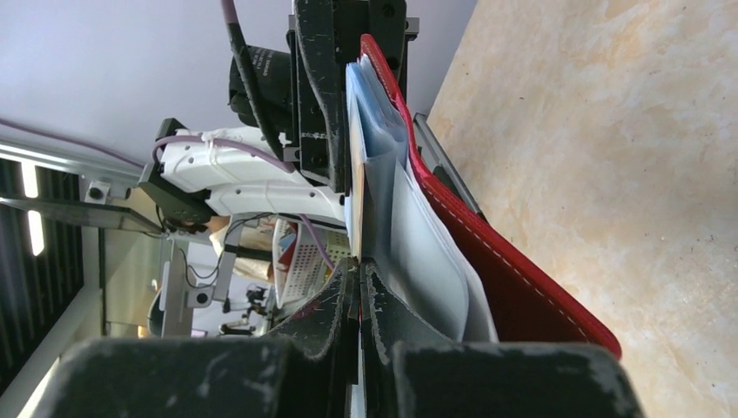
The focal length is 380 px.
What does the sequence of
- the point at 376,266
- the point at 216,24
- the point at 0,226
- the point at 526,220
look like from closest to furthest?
the point at 376,266 < the point at 526,220 < the point at 216,24 < the point at 0,226

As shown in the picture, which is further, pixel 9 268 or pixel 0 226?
pixel 9 268

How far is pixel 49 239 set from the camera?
11.339 feet

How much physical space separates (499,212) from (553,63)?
168 mm

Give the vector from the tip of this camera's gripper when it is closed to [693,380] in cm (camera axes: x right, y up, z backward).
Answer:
(19.1, -7.7, -6.5)

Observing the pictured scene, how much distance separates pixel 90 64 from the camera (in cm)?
65.0

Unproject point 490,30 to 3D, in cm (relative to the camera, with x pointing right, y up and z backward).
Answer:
(17.7, 26.3, -54.5)

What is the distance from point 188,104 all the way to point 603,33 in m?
0.662

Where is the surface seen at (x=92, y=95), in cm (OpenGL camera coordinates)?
(-50.4, 21.2, -67.8)

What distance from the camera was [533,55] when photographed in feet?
1.418

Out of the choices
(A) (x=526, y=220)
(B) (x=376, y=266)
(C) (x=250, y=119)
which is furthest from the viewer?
(A) (x=526, y=220)

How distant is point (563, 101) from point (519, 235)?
0.139m

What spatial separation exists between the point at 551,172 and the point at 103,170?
0.804 meters

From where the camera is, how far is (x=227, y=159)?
0.409m

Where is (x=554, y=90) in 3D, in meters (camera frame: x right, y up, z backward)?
(0.189, 0.124, -0.382)

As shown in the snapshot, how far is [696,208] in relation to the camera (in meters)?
0.232

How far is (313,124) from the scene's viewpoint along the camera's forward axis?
218 mm

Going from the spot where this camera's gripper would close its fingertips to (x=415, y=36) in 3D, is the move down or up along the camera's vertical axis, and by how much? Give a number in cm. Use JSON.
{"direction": "up", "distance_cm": 12.9}

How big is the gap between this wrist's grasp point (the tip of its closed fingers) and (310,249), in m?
0.798

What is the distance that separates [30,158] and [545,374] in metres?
0.951

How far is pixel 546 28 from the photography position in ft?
1.375

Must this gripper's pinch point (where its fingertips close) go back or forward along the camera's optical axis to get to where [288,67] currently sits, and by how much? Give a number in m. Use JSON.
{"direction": "forward", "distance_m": 0.147}

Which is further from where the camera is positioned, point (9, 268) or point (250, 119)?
point (9, 268)

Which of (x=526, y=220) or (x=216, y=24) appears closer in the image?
(x=526, y=220)

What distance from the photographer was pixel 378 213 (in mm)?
149

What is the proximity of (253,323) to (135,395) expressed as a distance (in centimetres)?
312.4

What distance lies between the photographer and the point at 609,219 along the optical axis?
29.0cm
